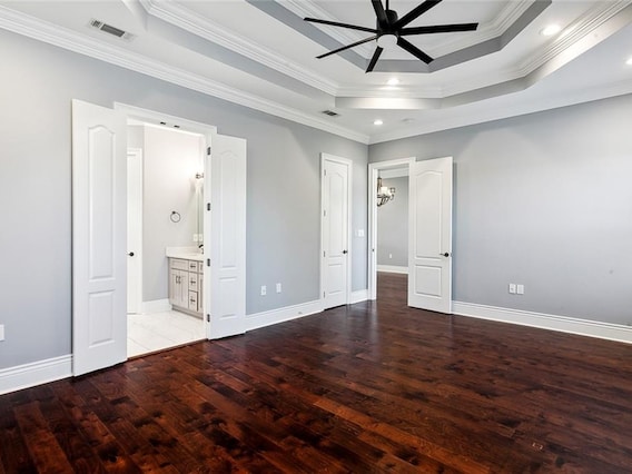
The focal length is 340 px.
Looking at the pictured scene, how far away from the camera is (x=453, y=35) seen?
3.74 m

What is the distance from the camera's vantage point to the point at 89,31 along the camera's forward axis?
9.81 ft

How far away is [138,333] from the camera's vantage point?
4352 mm

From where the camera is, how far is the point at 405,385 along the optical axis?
2894 mm

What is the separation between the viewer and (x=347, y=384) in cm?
291

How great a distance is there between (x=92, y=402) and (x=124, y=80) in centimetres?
291

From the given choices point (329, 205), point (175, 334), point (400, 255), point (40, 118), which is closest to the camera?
point (40, 118)

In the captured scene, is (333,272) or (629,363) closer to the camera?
(629,363)

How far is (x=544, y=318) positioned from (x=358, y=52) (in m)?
4.24

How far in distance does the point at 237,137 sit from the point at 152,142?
1.99 metres

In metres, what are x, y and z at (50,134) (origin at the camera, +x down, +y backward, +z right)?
(-0.89, -2.98, -2.30)

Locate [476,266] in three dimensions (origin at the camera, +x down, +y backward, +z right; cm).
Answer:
(45, -519, 247)

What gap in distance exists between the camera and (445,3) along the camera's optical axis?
3.25 m

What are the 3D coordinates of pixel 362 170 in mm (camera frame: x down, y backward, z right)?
(-1245, -6395, 875)

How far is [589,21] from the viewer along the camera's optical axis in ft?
9.94

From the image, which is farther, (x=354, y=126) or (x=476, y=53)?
(x=354, y=126)

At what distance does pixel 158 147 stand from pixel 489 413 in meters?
5.62

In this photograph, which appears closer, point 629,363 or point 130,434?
point 130,434

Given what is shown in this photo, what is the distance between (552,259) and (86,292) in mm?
5443

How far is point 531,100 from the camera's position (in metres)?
4.50

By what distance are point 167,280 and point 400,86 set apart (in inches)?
184

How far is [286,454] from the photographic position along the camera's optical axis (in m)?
1.99

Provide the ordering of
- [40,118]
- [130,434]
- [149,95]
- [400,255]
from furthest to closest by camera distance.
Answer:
[400,255], [149,95], [40,118], [130,434]
